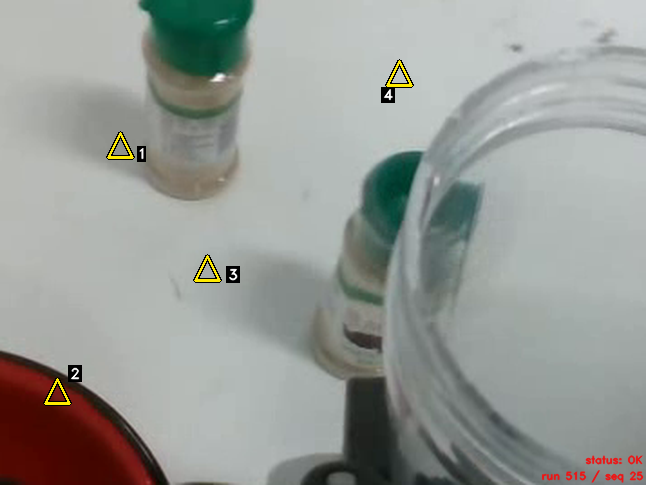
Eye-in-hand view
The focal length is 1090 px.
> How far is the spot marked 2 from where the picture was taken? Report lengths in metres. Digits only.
0.336
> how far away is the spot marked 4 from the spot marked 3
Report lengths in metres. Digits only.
0.134
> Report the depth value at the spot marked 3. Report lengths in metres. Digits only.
0.434
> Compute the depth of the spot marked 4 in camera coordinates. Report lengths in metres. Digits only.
0.497
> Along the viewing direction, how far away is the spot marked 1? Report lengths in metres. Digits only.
0.457
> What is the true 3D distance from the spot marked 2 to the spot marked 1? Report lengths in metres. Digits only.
0.148
